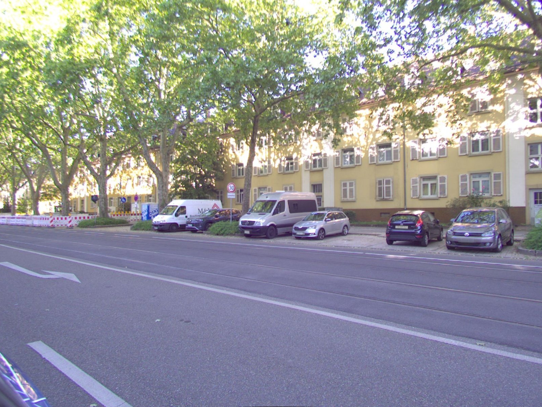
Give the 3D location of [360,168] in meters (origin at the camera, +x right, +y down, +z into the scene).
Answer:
(7.84, -3.01, 29.33)

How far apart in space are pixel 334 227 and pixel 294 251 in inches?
262

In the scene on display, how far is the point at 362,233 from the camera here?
65.1ft

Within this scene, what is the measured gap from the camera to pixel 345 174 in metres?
30.2

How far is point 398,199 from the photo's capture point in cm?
2712

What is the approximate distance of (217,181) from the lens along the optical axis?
37.8 meters

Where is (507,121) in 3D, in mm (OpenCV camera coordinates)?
(15998, -5391, 22398)

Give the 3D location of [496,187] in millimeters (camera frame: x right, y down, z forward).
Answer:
(15443, -1100, 22759)

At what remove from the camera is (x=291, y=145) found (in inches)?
1348

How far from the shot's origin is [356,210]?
96.7ft

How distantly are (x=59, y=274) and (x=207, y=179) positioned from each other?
30944mm

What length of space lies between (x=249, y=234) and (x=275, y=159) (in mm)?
18340

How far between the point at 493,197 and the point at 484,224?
525 inches

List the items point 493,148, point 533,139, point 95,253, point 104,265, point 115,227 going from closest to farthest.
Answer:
point 104,265 → point 95,253 → point 533,139 → point 493,148 → point 115,227

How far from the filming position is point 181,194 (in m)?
37.8

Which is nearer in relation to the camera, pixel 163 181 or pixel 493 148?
pixel 493 148

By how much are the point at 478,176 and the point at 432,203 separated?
3624mm

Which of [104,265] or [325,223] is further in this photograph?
[325,223]

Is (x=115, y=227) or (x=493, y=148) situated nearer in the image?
(x=493, y=148)

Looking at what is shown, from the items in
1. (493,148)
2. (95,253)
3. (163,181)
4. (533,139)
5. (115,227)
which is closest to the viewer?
(95,253)

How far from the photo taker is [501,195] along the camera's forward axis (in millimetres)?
22589

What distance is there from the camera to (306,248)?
13576 millimetres

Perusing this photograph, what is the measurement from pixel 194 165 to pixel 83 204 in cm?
3687
